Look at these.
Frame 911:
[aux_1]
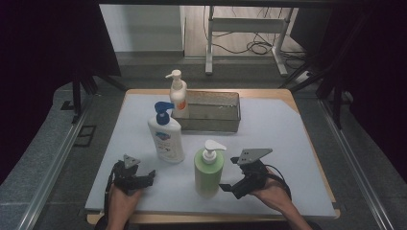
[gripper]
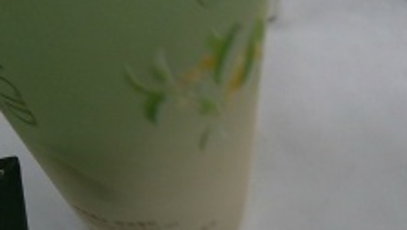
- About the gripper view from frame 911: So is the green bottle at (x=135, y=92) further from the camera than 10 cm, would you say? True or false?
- False
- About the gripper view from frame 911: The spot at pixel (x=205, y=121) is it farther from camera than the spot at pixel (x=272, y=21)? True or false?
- False
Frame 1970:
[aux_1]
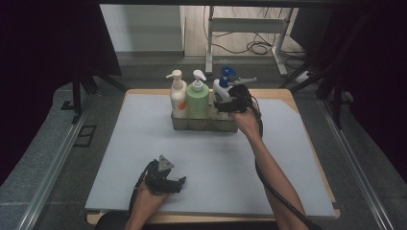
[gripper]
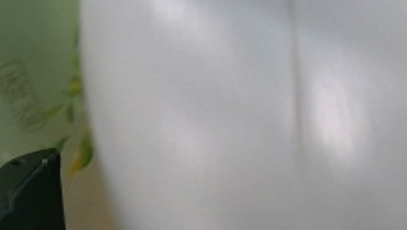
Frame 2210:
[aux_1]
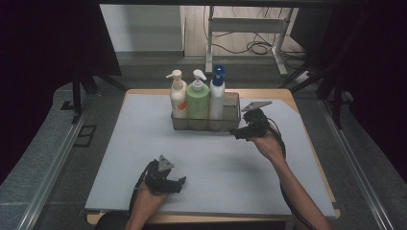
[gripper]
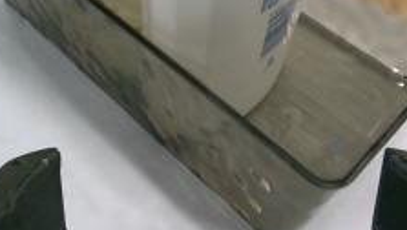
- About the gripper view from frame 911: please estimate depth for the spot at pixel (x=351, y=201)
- Approx. 19.0 cm
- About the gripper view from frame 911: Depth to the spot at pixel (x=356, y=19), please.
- Approx. 27.1 cm
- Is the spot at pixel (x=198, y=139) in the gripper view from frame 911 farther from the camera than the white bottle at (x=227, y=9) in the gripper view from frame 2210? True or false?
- False
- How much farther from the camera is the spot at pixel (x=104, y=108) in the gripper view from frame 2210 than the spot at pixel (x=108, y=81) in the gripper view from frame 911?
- 15.7 cm
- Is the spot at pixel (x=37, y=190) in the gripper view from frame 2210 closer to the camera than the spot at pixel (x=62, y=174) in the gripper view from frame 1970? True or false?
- True
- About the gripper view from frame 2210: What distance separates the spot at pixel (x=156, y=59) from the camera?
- Approx. 16.6 cm
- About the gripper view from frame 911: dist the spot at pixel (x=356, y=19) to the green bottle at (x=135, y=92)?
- Approx. 22.6 cm
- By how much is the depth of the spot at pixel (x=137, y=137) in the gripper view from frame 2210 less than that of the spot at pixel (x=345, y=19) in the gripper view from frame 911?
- 4.3 cm
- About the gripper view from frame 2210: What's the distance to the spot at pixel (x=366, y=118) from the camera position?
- Approx. 24.7 cm
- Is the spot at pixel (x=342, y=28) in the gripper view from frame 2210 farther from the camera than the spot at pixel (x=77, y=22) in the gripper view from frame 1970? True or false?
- True
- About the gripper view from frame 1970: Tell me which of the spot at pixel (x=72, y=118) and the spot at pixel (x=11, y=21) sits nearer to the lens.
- The spot at pixel (x=11, y=21)
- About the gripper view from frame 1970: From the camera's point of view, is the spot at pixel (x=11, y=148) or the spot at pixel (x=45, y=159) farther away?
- The spot at pixel (x=11, y=148)
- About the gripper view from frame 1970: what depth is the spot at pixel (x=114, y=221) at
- Approx. 17.8 cm
